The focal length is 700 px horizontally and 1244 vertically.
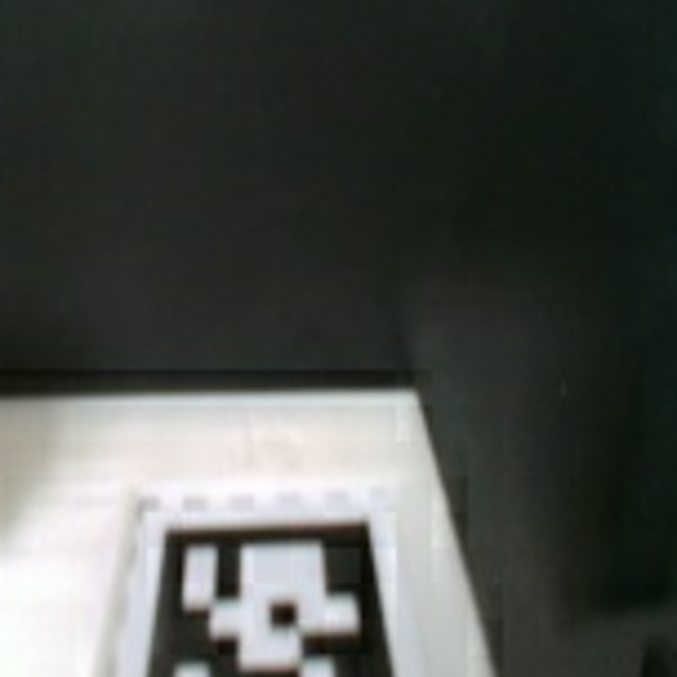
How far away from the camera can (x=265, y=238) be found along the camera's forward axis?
0.080m

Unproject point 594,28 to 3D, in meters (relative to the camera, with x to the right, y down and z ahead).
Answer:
(0.028, -0.019, 0.079)

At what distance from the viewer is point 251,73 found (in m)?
0.076

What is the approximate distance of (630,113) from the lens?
8.1cm

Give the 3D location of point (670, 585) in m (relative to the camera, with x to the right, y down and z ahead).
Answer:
(0.043, 0.018, 0.096)

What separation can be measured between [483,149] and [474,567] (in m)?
0.031

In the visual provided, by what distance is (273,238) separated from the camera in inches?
3.16

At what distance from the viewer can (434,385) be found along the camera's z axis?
0.283 ft

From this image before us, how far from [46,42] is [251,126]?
0.022 metres

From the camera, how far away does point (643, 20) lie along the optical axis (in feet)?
0.261

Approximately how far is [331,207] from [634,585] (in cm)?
5.0

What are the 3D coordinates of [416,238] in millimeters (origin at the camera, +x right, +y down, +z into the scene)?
(9, -7, 82)

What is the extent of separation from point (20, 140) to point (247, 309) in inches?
1.06

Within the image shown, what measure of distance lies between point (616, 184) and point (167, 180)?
0.169 feet

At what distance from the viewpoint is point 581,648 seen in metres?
0.096

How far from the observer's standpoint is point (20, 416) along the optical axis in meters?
0.078

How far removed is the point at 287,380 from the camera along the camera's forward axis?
3.31 inches
